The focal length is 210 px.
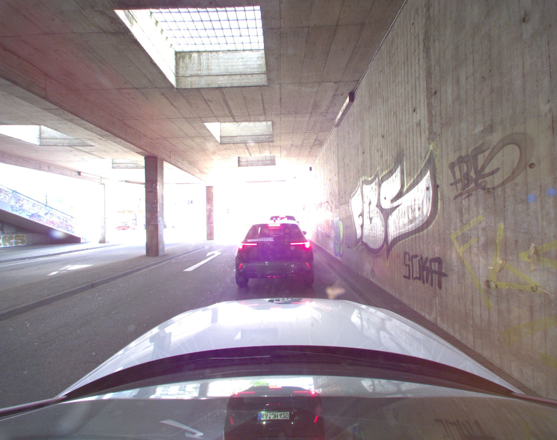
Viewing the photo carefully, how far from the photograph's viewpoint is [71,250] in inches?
483

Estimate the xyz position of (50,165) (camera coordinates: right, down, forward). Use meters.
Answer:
(-13.35, -3.02, 12.00)

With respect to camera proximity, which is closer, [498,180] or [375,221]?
[498,180]

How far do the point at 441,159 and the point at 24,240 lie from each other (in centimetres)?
2200

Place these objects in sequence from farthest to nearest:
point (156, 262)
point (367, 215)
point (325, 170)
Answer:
point (325, 170), point (156, 262), point (367, 215)

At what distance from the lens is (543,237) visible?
1633 millimetres

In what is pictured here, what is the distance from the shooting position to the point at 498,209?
6.46ft

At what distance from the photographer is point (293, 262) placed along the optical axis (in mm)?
4465

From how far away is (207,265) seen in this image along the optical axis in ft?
23.3

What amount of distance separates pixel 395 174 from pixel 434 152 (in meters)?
0.94

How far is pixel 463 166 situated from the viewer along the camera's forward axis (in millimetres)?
2318

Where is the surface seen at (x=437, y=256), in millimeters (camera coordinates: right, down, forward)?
(2043, 497, 2751)

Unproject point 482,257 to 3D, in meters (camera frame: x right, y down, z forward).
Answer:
(2.05, 0.39, 2.13)

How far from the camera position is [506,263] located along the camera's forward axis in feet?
6.22

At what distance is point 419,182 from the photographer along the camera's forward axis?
3051 mm

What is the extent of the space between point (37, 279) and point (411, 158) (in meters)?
9.31

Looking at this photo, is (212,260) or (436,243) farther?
(212,260)

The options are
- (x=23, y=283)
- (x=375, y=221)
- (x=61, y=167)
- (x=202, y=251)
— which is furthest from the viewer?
(x=61, y=167)

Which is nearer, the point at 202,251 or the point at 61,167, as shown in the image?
the point at 202,251

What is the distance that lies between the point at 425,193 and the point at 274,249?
2831 mm

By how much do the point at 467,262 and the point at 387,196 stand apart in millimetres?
1940

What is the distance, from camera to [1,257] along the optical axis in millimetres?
9827

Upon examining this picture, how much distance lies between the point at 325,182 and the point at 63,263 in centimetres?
1116
